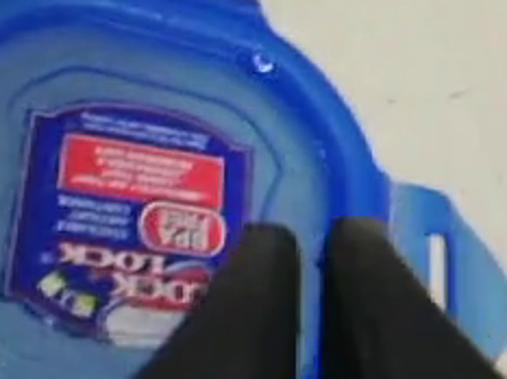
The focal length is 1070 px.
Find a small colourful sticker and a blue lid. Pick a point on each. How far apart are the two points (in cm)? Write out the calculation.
Small colourful sticker: at (135, 192), depth ≈ 18.5 cm
Blue lid: at (14, 192), depth ≈ 17.6 cm
Difference across the image ≈ 1.9 cm
Depth difference = 18.5 - 17.6 = 0.9 cm
Distance = √(difference across the image² + depth difference²) = √(1.9² + 0.9²) = 2.1 cm
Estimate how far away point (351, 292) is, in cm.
9.7
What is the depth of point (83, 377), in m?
0.17
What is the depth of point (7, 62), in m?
0.18
